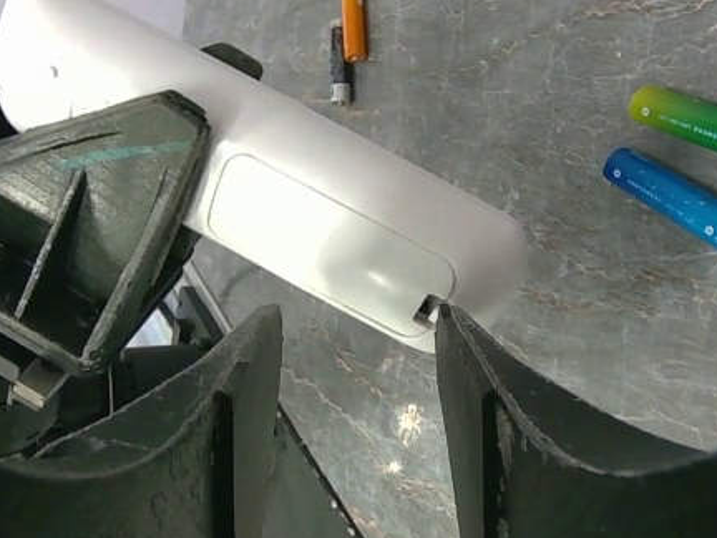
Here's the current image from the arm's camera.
Between the point at (619, 87) and the point at (523, 497), the one that comes first in depth is the point at (523, 497).
From the viewpoint of this photo, the point at (668, 132) is 0.163 metres away.
The distance from the camera to the point at (346, 216) is 0.148 metres.
The estimated depth of the point at (80, 366) from the camera is 0.176 metres.
The point at (80, 366) lies at a distance from the point at (346, 216) of about 0.086 metres.
In camera coordinates, the point at (117, 246) has a depth of 0.165 metres.
